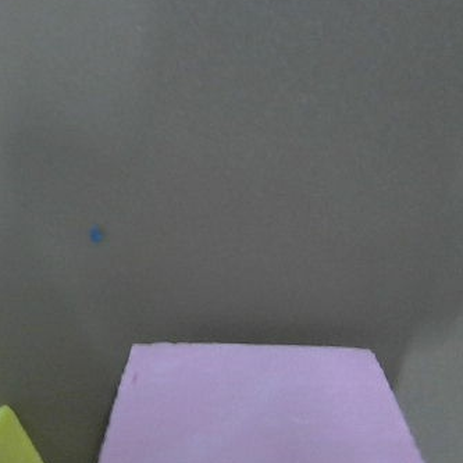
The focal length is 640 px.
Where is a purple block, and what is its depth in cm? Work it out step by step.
Pixel: (237, 428)
Edges: (109, 428), (406, 428)
Span in the image = 406 - 109 = 297 px
Physical span ~ 6.4 cm
Distance = focal length * physical span / span in the image = 640 * 6.4 / 297 = 13.8 cm
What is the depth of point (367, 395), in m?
0.15
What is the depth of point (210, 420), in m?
0.14
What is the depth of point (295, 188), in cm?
17.5
